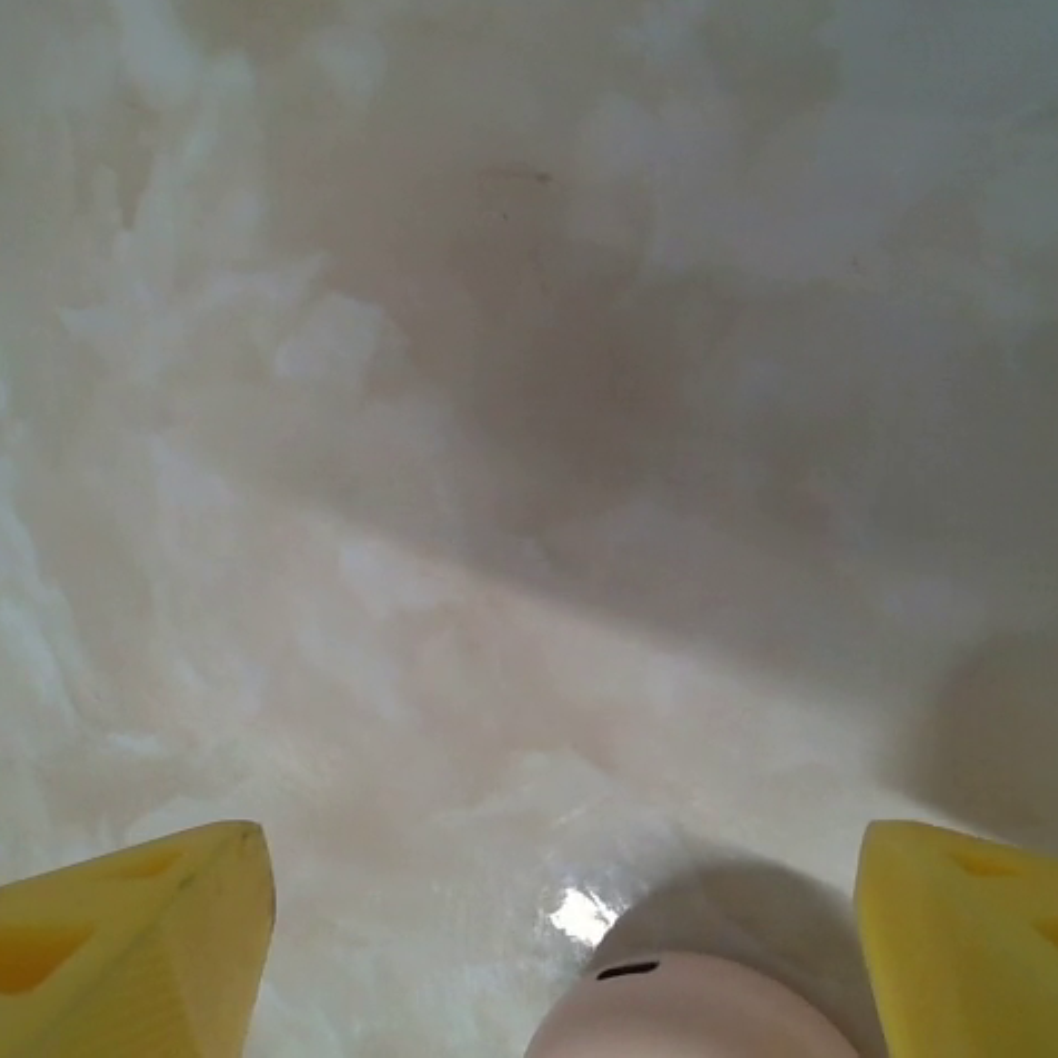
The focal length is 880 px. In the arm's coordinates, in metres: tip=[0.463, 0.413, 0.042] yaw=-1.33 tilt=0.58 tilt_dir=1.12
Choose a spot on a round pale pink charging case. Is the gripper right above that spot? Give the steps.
Round pale pink charging case: pixel (664, 1003)
Spot straight below the gripper: (654, 779)
Gap right in the picture ≈ 0.006 m
Gap up in the picture ≈ -0.023 m
Picture right, in the arm's axes = (cos(yaw), sin(yaw)) = (cos(-1.33), sin(-1.33)) = (0.238, -0.971)
Picture up, in the arm's axes = (-sin(yaw), cos(yaw)) = (0.971, 0.238)
Move = gap right * picture right + gap up * picture up = 0.006 * (0.238, -0.971) + (-0.023) * (0.971, 0.238) = (-0.021, -0.011) m
Target = tip + move = (0.463, 0.413) + (-0.021, -0.011) = (0.442, 0.402) m
Distance to move = sqrt((-0.021)^2 + (-0.011)^2) = 0.024 m
Lined up (within 0.02 m)? 0.024 >= 0.02, so no
